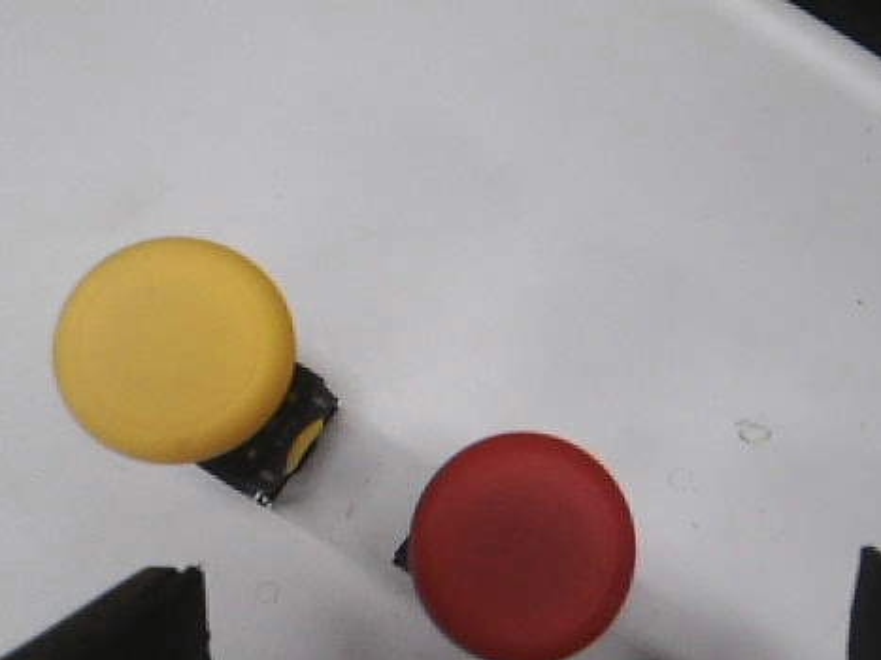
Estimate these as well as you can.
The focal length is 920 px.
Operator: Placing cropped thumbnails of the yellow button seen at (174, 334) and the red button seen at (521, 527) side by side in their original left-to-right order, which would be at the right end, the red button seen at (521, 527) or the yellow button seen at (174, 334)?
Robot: the red button
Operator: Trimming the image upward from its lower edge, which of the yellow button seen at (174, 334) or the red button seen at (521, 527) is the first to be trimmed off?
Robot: the red button
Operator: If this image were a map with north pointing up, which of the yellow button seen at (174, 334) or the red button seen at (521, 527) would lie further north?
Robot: the yellow button
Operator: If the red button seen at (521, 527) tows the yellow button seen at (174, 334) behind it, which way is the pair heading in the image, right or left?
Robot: right
